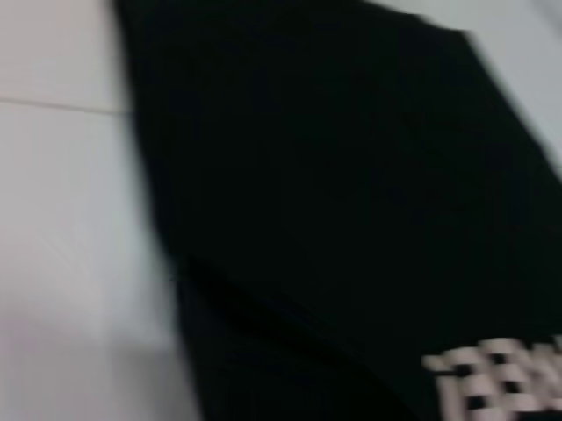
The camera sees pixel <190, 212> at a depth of 32.6 cm.
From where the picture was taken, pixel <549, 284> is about 46.8 cm away.
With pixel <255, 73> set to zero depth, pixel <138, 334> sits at -17.8 cm.
